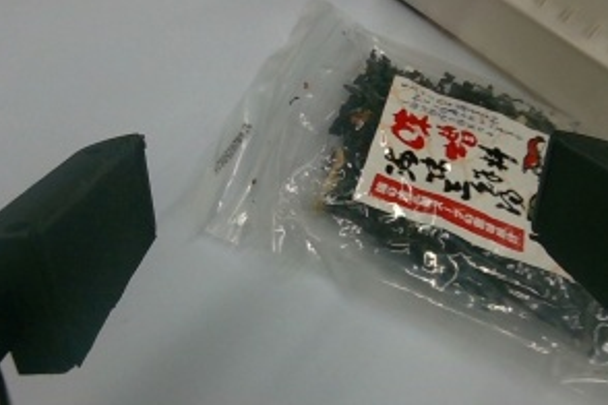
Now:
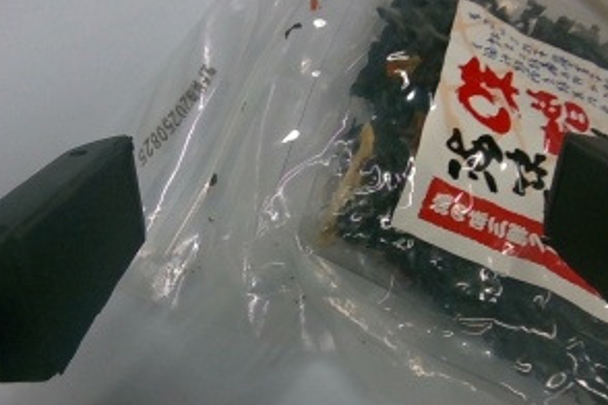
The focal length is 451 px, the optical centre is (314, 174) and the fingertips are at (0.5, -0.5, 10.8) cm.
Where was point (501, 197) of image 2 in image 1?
[418, 183]
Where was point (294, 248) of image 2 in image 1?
[300, 213]
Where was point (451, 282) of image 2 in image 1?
[388, 227]
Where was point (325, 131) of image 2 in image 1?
[314, 152]
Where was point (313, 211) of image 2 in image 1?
[309, 193]
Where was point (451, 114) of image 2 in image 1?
[387, 140]
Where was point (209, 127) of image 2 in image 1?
[249, 156]
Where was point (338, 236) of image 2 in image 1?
[323, 206]
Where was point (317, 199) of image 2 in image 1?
[311, 187]
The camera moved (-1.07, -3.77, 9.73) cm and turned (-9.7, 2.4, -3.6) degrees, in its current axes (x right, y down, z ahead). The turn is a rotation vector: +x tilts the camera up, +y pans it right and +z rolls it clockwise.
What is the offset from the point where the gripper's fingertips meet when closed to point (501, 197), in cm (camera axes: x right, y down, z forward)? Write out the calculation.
Match in image 1: (418, 183)
Lens distortion: small
Corrected for the turn = (418, 183) rotated by (9.7, -2.4, 3.6) degrees = (401, 112)
Parallax in x = 401 − 501 = -100 px
Pixels from centre = 401 − 314 = 87 px
Depth = (focal length × move right − pixels from centre × move ahead) ÷ parallax = (451 × (-1.07) − 87 × 9.73) ÷ (-100) = (-482.57 − 846.51) ÷ (-100) = -1329.08 ÷ (-100) = 13.3 cm
Right of the camera = (x − centre x) × depth ÷ focal length = (501 − 314) × 13.3 ÷ 451 = 5.5 cm
Down from the camera = (y − centre y) × depth ÷ focal length = (197 − 174) × 13.3 ÷ 451 = 0.7 cm
From the fingertips = (right, down, depth) − fingertips = (5.5, 0.7, 13.3) − (0.5, -0.5, 10.8) = (5.0, 1.2, 2.5) cm
Between the fingers? no
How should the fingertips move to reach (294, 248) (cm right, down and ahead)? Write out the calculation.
Match in image 1: (300, 213)
Lens distortion: small
Corrected for the turn = (300, 213) rotated by (9.7, -2.4, 3.6) degrees = (281, 135)
Parallax in y = 135 − 248 = -113 px
Pixels from centre = 135 − 174 = -39 px
Depth = (focal length × move down − pixels from centre × move ahead) ÷ parallax = (451 × (-3.77) − (-39) × 9.73) ÷ (-113) = (-1700.27 − (-379.47)) ÷ (-113) = -1320.8 ÷ (-113) = 11.7 cm
Right of the camera = (x − centre x) × depth ÷ focal length = (294 − 314) × 11.7 ÷ 451 = -0.5 cm
Down from the camera = (y − centre y) × depth ÷ focal length = (248 − 174) × 11.7 ÷ 451 = 1.9 cm
From the fingertips = (right, down, depth) − fingertips = (-0.5, 1.9, 11.7) − (0.5, -0.5, 10.8) = (-1.0, 2.4, 0.9) cm
Between the fingers? no
